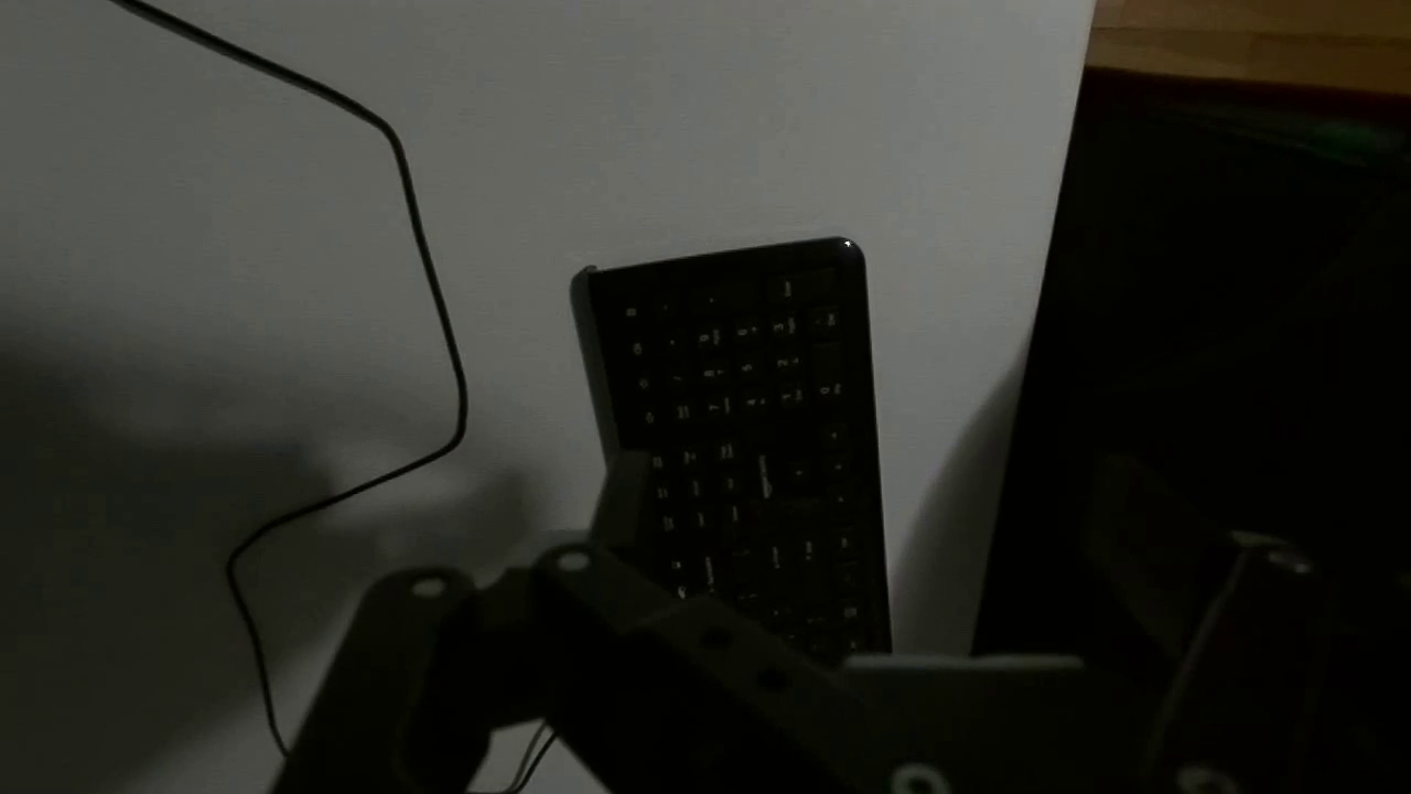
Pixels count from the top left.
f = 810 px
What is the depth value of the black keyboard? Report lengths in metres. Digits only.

0.419

